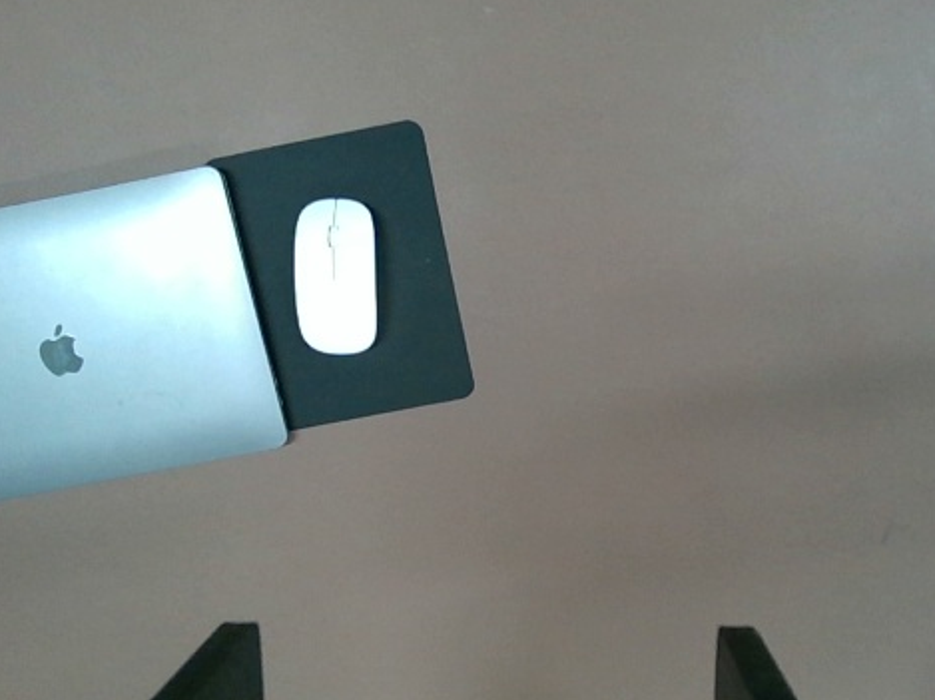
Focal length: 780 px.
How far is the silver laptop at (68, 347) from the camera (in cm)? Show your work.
Actual size ≈ 20.9 cm
Opposite edges: (39, 202), (95, 480)
Size in the image = √((95 - 39)² + (480 - 202)²) = 284 px
Distance from the camera = focal length · actual size / size in the image = 780 · 20.9 / 284 = 57.4 cm
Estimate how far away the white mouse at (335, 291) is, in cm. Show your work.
Actual size ≈ 11.3 cm
Opposite edges: (335, 198), (335, 353)
Size in the image = 353 - 198 = 155 px
Distance from the camera = focal length · actual size / size in the image = 780 · 11.3 / 155 = 56.9 cm
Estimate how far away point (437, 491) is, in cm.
60.8
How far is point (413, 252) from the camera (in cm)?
57.2
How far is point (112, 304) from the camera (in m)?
0.563
